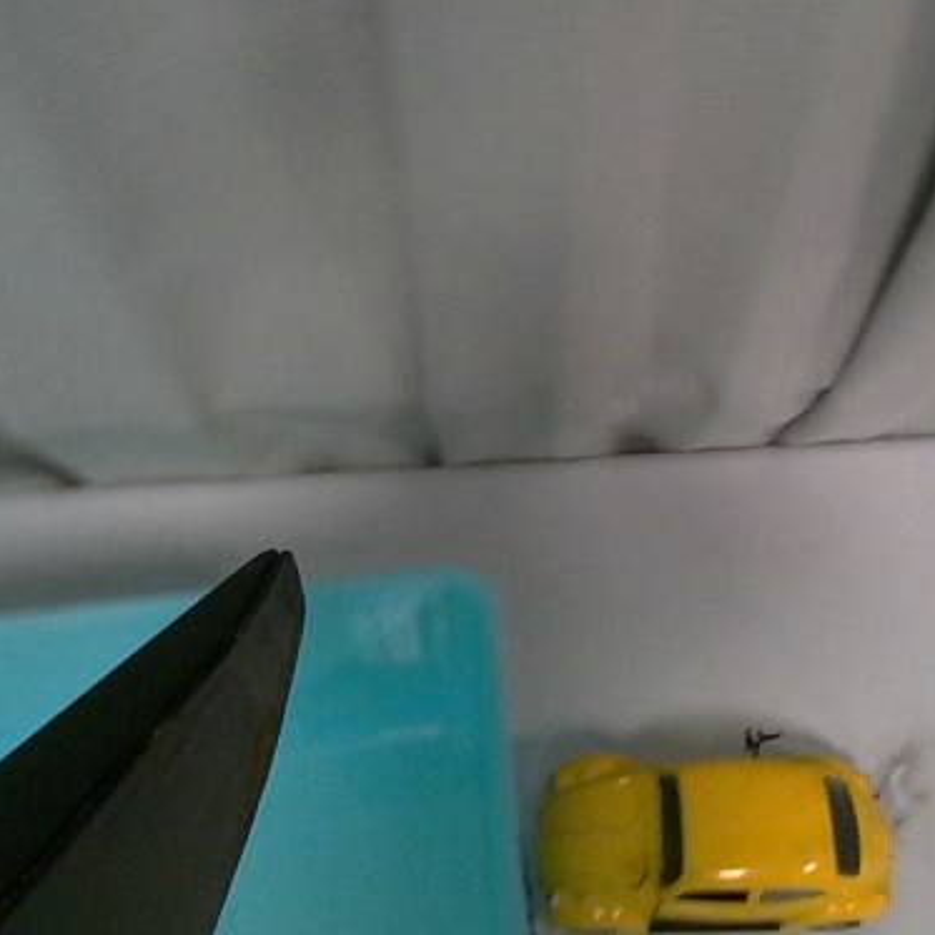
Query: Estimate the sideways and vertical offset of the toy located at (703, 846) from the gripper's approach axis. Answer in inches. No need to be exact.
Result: Right by 1 in; down by 7 in
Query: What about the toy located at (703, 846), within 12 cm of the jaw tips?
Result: No
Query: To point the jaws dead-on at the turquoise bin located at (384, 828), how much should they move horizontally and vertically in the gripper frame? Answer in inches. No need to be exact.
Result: Left by 3 in; down by 8 in
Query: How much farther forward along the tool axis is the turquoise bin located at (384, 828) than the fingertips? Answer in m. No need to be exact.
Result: 0.11 m
